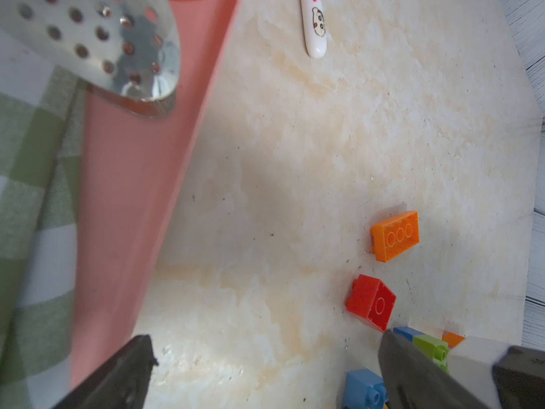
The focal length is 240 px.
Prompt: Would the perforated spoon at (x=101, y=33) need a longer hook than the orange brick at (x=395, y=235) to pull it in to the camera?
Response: no

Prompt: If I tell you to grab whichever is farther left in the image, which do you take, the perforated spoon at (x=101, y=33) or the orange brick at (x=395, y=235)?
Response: the perforated spoon

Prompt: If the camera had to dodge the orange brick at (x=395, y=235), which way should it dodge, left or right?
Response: left

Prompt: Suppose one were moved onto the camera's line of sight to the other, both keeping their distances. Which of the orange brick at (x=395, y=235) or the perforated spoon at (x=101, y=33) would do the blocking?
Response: the perforated spoon

